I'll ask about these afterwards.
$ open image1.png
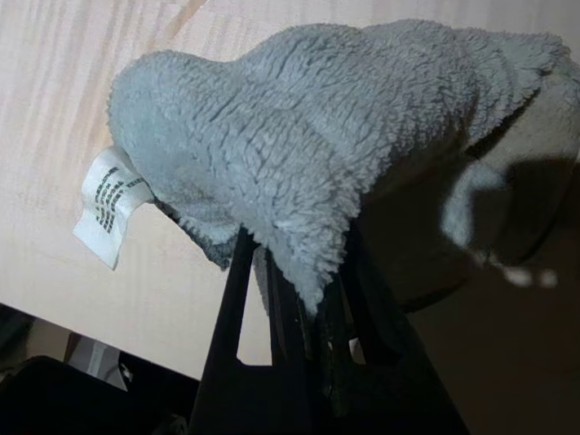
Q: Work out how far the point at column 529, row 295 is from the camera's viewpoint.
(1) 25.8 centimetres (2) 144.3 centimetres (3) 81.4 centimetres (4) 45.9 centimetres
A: 1
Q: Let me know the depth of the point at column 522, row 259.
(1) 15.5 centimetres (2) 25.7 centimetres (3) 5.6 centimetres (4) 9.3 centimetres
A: 2
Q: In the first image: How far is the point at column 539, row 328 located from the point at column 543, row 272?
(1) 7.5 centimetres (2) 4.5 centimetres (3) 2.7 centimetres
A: 3
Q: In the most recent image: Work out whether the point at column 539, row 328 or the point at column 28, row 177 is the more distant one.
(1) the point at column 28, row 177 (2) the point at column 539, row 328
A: 1
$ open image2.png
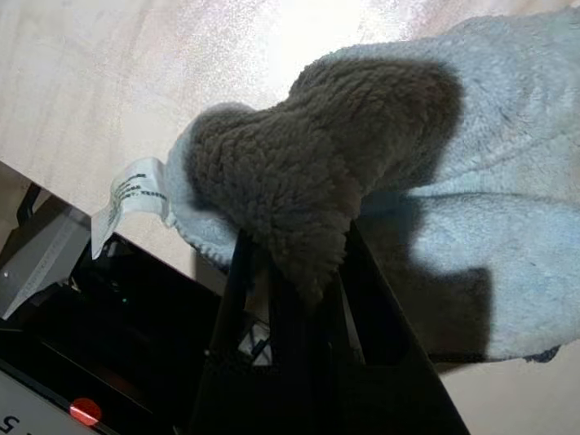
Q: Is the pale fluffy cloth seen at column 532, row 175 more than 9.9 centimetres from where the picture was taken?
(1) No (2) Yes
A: 2
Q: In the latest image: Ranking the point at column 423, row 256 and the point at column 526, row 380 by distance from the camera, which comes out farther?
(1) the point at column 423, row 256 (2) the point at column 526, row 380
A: 2
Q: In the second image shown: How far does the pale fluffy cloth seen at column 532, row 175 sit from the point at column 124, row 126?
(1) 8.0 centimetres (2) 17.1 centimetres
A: 2
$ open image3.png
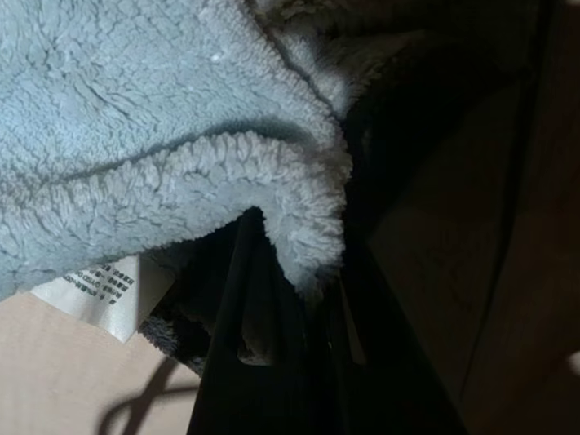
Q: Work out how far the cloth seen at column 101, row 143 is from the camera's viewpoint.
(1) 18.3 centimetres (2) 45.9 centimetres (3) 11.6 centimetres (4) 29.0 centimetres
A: 3
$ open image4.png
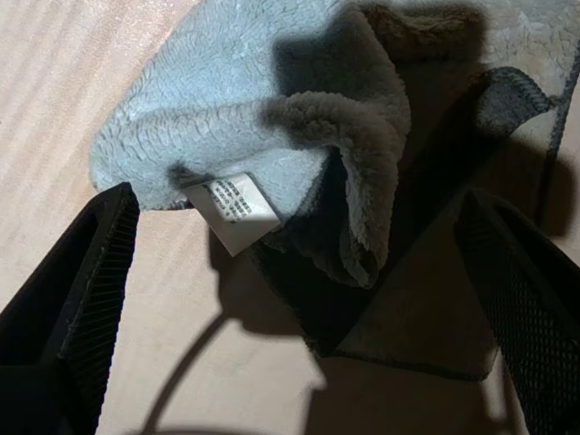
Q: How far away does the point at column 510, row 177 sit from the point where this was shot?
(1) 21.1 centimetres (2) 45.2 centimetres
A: 1
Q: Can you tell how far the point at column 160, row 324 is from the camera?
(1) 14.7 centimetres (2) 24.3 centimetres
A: 2
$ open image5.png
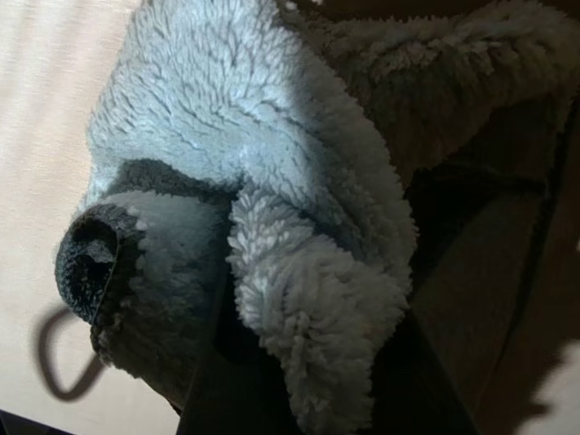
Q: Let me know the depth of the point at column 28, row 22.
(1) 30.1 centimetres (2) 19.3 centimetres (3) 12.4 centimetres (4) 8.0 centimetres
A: 3
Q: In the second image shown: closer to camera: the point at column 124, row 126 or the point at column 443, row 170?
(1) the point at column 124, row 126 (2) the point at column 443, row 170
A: 2
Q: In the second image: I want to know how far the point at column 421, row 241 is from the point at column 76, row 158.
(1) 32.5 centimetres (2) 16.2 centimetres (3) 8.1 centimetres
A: 2
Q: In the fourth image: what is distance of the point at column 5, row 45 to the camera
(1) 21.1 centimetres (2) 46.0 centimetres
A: 1
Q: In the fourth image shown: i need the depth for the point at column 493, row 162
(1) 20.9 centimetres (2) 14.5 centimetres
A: 1
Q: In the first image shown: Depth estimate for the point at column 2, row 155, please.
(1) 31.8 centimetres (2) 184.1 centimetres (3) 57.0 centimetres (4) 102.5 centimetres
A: 1
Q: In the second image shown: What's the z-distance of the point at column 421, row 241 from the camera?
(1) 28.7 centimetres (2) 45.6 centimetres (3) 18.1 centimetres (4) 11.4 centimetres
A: 3
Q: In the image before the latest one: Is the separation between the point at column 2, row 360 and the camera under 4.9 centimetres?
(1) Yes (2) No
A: 2
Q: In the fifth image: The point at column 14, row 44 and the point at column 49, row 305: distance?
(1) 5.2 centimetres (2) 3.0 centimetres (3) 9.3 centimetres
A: 3
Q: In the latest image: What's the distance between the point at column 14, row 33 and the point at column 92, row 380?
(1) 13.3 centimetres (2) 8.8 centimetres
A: 1
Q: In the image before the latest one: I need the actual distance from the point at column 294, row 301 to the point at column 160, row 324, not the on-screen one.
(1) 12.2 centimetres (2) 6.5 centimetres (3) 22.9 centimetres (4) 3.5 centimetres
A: 2
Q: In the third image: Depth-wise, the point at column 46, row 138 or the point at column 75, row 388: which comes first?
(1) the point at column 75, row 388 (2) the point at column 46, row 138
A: 2
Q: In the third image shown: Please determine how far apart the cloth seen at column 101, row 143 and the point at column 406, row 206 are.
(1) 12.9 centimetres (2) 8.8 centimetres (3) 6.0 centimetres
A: 2
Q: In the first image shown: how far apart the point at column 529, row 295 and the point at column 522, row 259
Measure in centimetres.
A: 1.8 centimetres.
